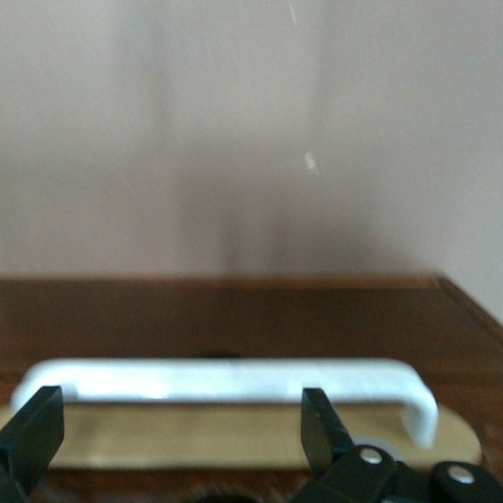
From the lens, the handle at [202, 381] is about 16 cm away.
